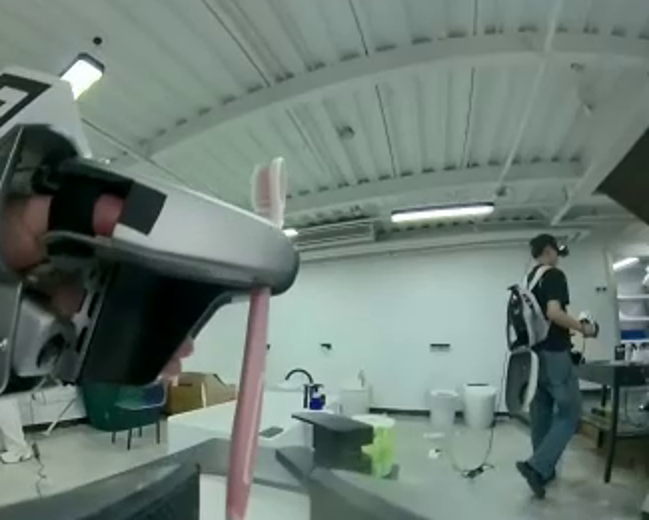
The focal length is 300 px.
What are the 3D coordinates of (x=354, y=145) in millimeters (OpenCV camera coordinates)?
(305, -1108, 2969)

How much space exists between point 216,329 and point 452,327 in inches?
147.93

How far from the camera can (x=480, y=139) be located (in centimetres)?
286.4

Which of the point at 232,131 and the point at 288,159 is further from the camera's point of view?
the point at 288,159

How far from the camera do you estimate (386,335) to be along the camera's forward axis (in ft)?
14.691

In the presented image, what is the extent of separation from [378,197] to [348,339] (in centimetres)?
218.5

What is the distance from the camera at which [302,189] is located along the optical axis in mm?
3704

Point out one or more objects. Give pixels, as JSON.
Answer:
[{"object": "toothbrush", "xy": [252, 359]}]

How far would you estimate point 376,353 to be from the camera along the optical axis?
14.567 ft

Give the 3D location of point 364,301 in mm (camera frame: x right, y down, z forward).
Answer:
(619, 613, 4656)

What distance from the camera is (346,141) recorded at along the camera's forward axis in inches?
113.43

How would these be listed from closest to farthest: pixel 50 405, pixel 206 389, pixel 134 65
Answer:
pixel 134 65 < pixel 50 405 < pixel 206 389

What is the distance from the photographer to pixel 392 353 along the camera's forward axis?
4395mm

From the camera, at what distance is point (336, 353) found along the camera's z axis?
4564 mm

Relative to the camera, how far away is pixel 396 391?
424.8 centimetres

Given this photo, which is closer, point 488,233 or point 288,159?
point 288,159

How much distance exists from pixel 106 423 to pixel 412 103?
162.98 inches

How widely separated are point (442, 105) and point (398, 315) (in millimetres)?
2920
